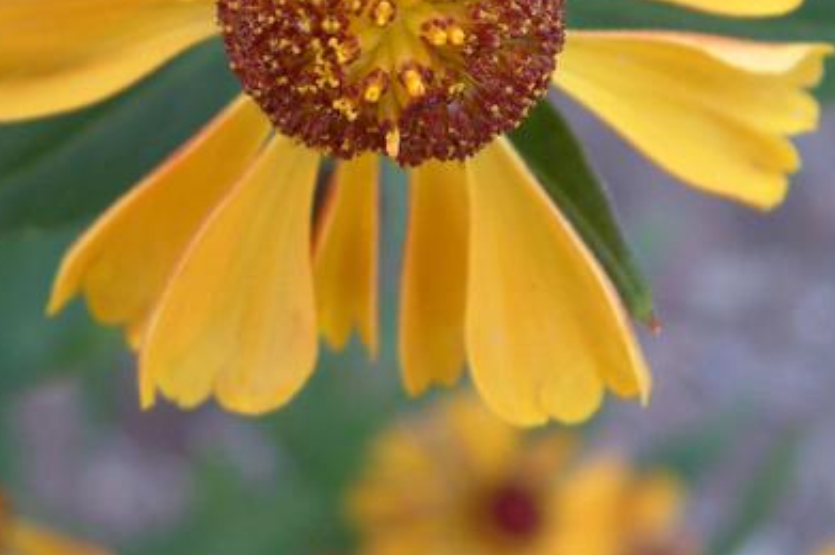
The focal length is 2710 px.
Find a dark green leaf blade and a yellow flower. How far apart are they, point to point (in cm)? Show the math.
Dark green leaf blade: at (581, 201), depth ≈ 15.3 cm
Yellow flower: at (398, 82), depth ≈ 15.1 cm
Difference in the image plane ≈ 1.3 cm
Depth difference = 15.3 - 15.1 = 0.2 cm
Distance = sqrt(difference in the image plane^2 + depth difference^2) = sqrt(1.3^2 + 0.2^2) = 1.3 cm
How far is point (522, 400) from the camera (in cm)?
15.2
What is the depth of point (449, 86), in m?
0.151
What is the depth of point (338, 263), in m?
0.162
